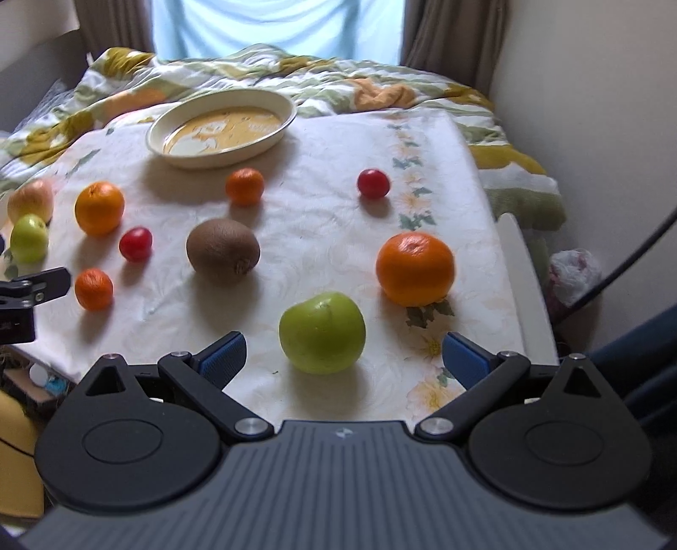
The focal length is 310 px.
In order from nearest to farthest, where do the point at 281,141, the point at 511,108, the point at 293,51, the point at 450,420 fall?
the point at 450,420
the point at 281,141
the point at 511,108
the point at 293,51

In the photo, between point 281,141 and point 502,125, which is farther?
point 502,125

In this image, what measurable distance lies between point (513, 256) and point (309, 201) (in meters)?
0.19

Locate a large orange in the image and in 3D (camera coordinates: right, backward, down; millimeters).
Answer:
[415,269], at (48, -204, 6)

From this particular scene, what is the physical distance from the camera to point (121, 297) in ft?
0.69

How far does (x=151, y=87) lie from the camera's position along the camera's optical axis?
76.5cm

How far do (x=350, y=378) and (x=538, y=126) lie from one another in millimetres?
1026

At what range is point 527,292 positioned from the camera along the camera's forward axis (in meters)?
0.21

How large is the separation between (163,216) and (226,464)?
28.6cm

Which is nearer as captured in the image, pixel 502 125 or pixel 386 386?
pixel 386 386

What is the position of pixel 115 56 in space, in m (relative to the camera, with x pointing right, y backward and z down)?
(-0.885, -0.789, -0.792)

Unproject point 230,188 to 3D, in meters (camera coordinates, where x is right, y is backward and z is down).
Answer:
(-0.102, -0.270, -0.065)

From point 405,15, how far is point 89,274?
1.48 metres

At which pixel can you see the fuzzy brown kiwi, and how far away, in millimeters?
(223, 246), 206 millimeters

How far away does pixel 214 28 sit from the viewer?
3.870 feet

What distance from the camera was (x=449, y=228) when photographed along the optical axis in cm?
27.9

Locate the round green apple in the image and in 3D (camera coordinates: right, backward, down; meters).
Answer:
[323,332], at (-0.011, -0.167, 0.039)

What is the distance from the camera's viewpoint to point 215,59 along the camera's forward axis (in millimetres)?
1114

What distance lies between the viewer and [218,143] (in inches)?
13.60

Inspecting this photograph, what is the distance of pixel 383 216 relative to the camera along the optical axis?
0.941 feet
